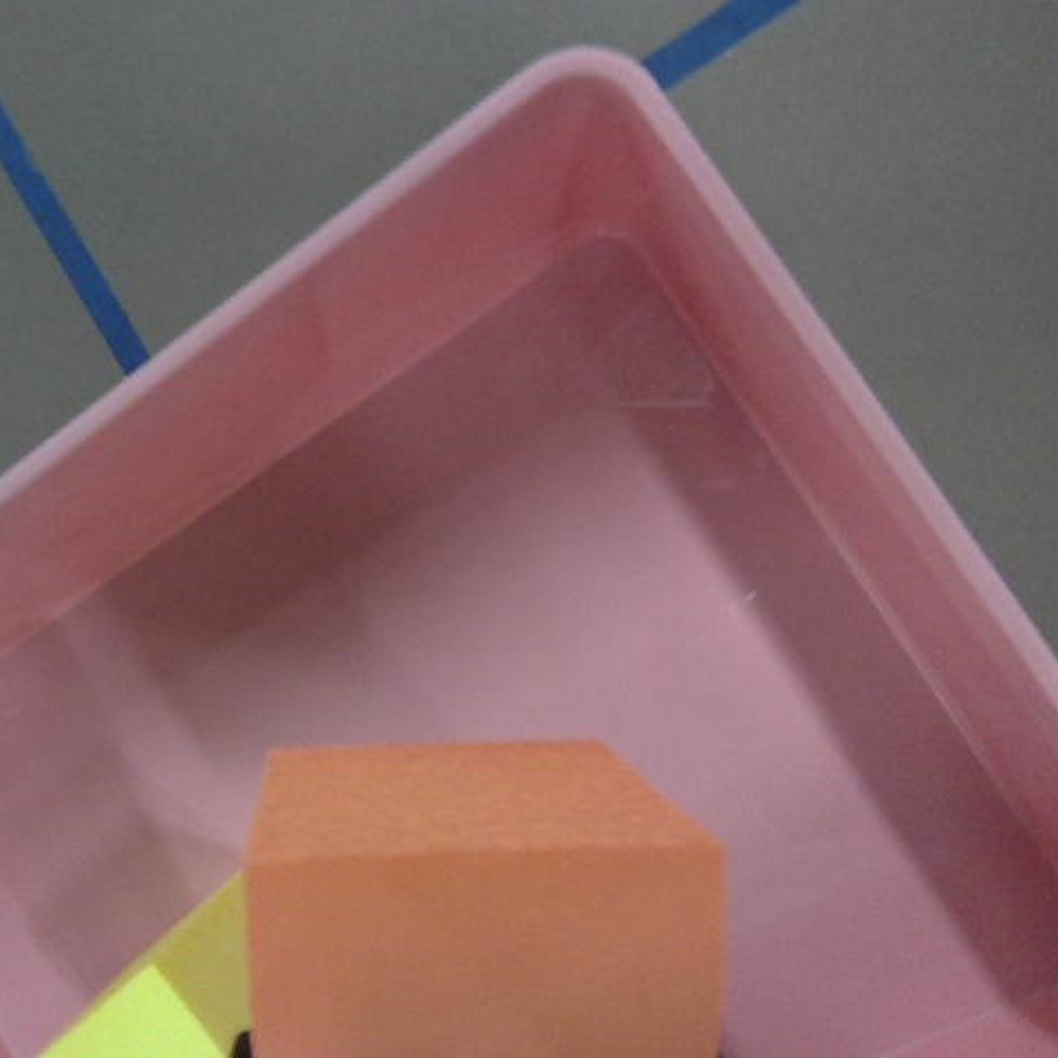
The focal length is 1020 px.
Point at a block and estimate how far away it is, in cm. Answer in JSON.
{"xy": [486, 893], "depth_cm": 9.8}
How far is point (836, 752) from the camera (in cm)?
25.5
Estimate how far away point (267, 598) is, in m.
0.291
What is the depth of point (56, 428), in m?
0.307
